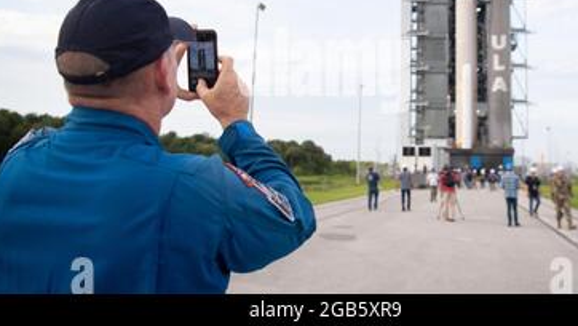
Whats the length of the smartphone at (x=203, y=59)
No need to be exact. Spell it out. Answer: Fourteen centimetres
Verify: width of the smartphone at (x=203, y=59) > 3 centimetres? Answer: Yes
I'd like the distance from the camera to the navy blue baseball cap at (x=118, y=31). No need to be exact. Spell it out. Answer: One hundred seventy-three centimetres
